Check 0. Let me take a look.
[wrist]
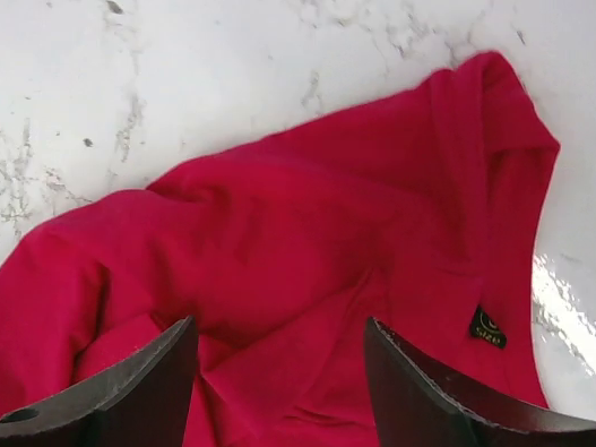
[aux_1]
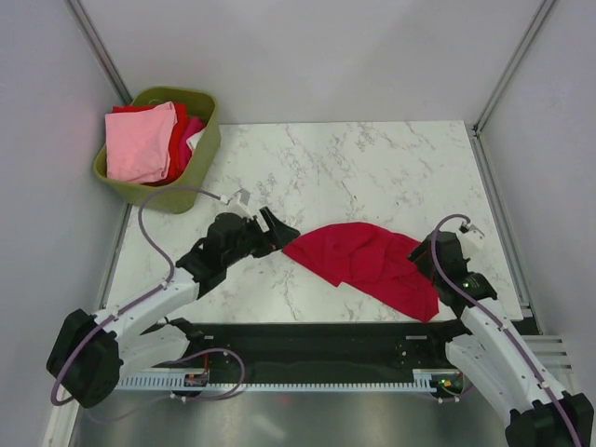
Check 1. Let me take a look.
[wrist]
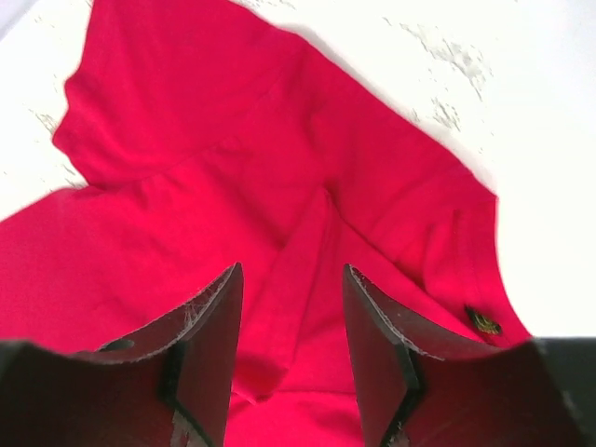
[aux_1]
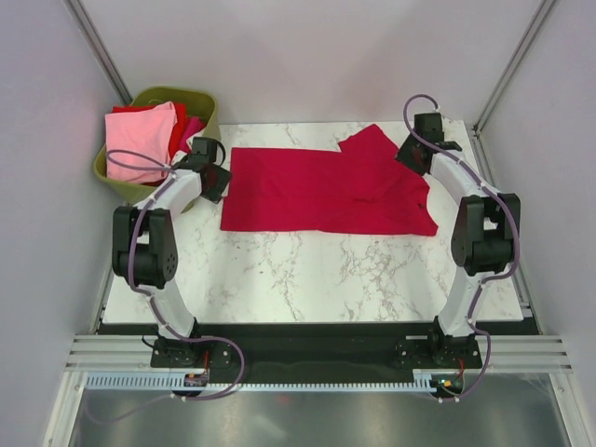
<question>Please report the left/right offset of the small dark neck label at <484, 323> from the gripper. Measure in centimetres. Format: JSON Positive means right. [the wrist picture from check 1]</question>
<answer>{"right_cm": 11.5}</answer>
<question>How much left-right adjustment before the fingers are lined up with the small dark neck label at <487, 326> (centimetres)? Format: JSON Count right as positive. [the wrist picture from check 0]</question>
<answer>{"right_cm": 8.8}</answer>
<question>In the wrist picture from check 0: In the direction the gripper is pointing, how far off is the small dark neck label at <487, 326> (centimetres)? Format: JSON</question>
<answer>{"answer_cm": 2.1}</answer>
